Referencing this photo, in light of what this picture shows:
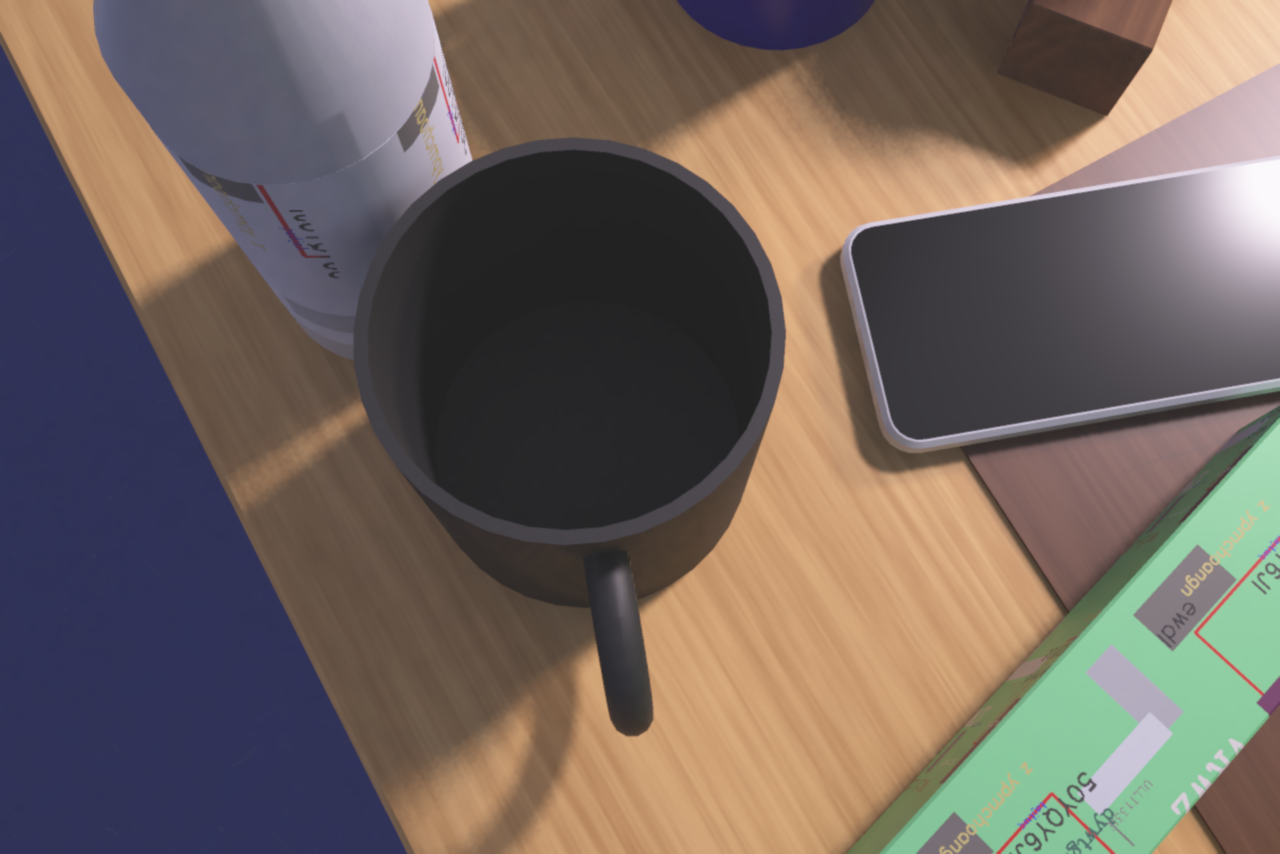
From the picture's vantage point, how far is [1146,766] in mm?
284

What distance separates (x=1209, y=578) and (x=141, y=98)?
258 millimetres

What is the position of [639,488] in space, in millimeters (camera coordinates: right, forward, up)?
(0, 339, -17)

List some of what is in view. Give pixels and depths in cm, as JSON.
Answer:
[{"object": "mug", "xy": [575, 376], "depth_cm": 34.8}]

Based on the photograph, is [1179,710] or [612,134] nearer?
[1179,710]

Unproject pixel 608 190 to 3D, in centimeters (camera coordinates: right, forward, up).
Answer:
(-0.7, 28.7, 5.5)

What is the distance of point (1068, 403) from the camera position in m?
0.339

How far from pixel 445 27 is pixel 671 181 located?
14.9 centimetres

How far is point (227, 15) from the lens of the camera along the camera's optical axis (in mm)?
212

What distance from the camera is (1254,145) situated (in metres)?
0.370

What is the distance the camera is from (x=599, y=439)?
0.343 meters

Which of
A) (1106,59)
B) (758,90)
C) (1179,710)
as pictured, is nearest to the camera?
(1179,710)

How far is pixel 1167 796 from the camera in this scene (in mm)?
283

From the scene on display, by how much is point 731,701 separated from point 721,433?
0.239 ft

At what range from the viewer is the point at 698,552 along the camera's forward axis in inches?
12.39

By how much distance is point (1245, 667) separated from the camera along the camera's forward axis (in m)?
0.291

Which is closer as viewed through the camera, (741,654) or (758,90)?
(741,654)

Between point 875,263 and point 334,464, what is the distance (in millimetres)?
163
